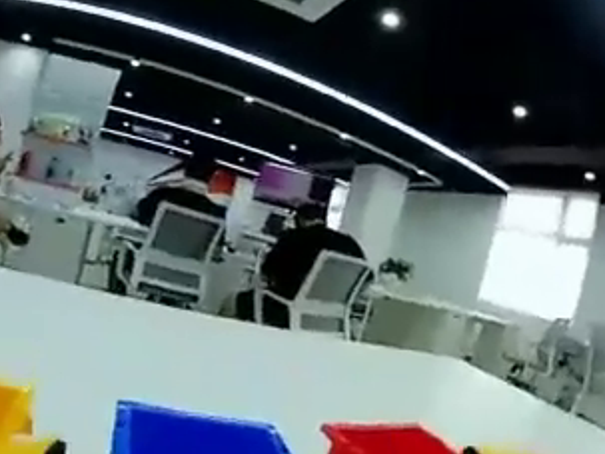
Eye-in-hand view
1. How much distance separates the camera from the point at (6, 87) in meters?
3.81 m
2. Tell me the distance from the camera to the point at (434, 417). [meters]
0.62 m
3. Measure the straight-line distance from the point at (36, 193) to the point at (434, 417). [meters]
3.61 m
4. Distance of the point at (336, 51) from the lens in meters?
3.51 m
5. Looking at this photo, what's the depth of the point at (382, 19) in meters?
2.85 m
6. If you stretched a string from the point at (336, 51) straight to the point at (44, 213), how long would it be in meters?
2.73 m
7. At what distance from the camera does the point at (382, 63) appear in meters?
3.52 m
